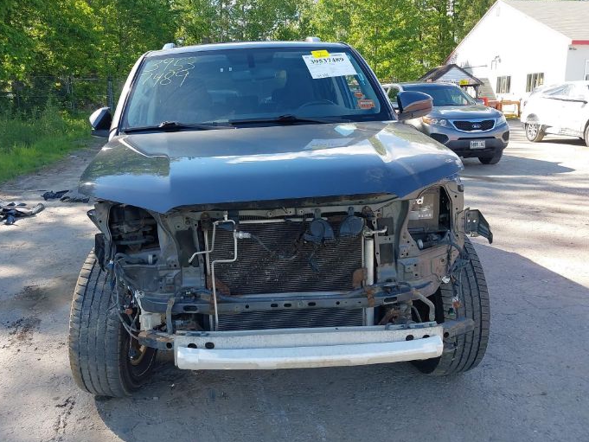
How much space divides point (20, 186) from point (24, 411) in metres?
8.09

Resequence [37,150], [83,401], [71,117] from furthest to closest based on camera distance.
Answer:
[71,117]
[37,150]
[83,401]

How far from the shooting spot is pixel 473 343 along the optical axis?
324 centimetres

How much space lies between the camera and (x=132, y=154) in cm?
316

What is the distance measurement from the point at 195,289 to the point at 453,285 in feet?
4.51

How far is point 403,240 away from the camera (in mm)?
2856

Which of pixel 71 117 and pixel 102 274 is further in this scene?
pixel 71 117

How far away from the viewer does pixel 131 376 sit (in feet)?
10.6

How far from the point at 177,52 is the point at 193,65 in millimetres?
318

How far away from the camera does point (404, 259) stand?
2.85 metres

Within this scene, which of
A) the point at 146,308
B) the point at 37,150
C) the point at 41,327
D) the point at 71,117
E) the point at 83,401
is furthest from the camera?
the point at 71,117

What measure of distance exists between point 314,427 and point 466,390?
0.99 metres

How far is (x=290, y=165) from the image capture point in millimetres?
2725

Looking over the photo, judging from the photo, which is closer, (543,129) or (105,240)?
(105,240)

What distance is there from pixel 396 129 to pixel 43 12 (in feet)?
62.8

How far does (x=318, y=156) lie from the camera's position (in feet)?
9.34

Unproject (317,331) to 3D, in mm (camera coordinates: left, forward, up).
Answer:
(-111, 2692, -528)

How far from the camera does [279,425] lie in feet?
9.90

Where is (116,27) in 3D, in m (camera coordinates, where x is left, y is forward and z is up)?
(8.72, 27.48, 9.47)

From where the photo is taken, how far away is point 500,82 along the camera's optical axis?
112 feet

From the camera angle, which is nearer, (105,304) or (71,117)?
(105,304)

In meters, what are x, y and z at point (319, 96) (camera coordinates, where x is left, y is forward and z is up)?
(-0.19, 4.21, 0.92)

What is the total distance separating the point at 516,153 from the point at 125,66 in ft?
64.0
